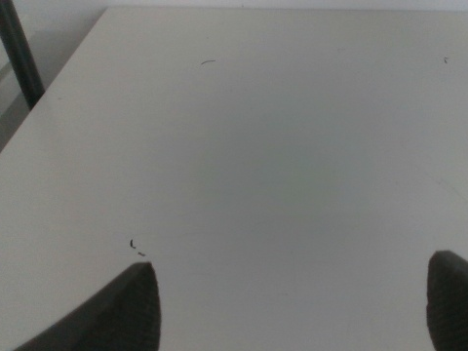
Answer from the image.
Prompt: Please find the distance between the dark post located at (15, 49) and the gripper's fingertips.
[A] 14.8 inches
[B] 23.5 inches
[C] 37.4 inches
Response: [A]

